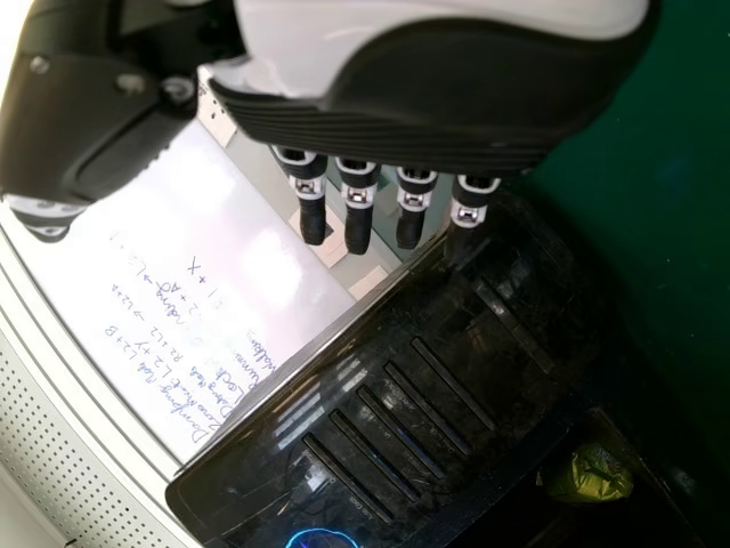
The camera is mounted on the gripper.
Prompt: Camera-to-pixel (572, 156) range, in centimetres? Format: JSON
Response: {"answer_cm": 18.8}

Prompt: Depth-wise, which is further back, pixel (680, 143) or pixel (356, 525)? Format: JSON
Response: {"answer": "pixel (356, 525)"}

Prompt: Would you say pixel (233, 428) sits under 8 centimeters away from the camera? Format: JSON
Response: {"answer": false}

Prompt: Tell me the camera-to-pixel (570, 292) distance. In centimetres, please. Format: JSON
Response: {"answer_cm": 21.5}

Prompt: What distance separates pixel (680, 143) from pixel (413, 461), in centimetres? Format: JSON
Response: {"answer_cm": 18.1}

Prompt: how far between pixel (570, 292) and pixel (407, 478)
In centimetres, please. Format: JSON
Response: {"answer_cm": 12.7}

